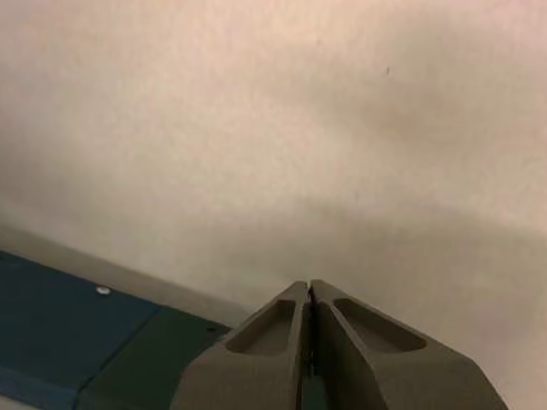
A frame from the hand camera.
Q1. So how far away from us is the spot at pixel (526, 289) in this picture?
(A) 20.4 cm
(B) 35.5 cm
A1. (A) 20.4 cm

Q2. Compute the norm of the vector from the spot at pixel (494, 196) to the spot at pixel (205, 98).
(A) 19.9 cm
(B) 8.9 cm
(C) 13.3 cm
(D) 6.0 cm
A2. (C) 13.3 cm

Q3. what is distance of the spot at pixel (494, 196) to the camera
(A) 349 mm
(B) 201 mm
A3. (B) 201 mm

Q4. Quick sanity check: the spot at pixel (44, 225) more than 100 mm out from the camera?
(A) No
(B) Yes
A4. (B) Yes

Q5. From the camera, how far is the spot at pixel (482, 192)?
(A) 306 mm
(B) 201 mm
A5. (B) 201 mm

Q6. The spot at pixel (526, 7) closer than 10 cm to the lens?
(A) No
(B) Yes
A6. (A) No

